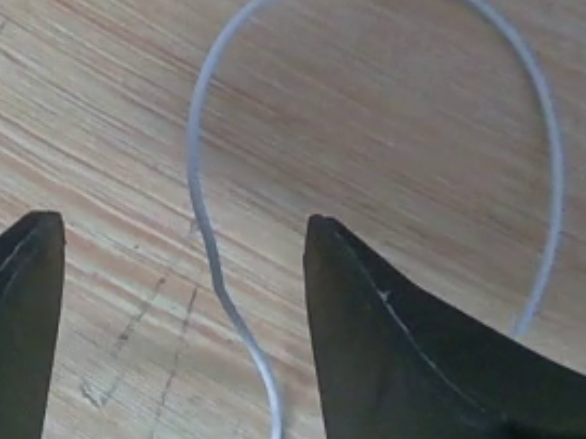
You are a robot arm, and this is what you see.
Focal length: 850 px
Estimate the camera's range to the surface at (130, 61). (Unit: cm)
17.6 centimetres
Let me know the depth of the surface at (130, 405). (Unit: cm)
18.5 centimetres
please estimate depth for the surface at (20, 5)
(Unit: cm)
17.8 centimetres
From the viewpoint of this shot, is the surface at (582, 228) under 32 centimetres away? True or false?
true
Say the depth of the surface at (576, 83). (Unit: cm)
16.7 centimetres
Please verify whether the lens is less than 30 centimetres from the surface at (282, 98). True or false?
true
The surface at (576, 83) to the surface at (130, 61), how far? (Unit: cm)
8.9 centimetres
